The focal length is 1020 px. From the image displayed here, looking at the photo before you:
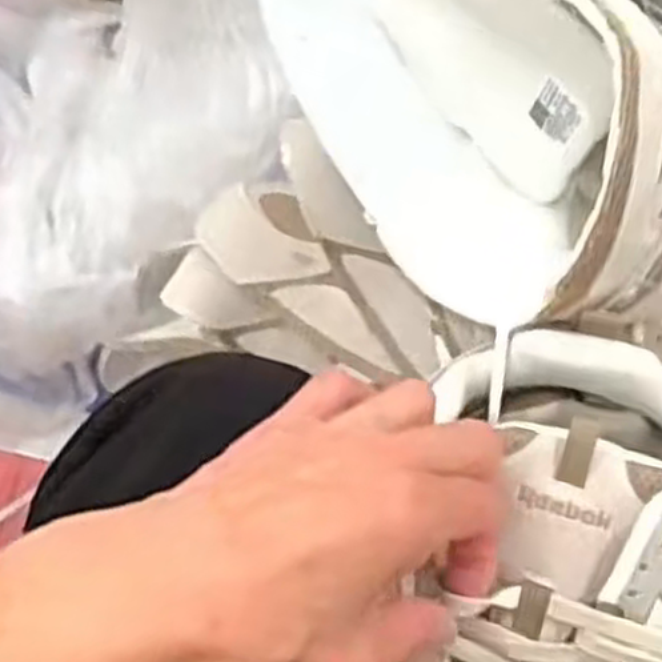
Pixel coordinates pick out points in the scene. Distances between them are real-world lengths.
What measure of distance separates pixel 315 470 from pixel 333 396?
5.0 cm

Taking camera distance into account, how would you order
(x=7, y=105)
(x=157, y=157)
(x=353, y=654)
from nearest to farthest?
(x=353, y=654)
(x=157, y=157)
(x=7, y=105)

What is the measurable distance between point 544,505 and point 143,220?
1.515ft

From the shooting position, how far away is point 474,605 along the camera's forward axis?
0.360 m

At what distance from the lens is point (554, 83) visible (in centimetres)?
40.5

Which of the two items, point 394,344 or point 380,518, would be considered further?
point 394,344

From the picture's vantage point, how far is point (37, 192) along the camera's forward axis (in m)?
0.759

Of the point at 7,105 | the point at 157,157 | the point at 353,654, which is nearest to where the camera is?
the point at 353,654

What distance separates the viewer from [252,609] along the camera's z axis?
0.936ft

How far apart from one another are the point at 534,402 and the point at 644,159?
0.123 m

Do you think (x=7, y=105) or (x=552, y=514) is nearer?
(x=552, y=514)

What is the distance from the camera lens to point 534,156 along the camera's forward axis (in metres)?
0.424

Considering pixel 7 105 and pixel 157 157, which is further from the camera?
pixel 7 105

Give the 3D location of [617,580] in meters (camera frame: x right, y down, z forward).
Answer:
(0.098, 0.085, 0.341)

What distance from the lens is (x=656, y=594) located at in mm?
349

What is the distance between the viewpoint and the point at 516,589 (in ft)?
1.186

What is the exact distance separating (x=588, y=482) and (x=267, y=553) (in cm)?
13.0

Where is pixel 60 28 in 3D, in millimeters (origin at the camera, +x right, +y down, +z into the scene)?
(-232, -264, 931)

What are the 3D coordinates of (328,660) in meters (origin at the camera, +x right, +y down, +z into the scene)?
(0.000, 0.094, 0.295)

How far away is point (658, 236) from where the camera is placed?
0.356m

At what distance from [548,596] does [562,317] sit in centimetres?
10.0

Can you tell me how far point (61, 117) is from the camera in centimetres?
80.7
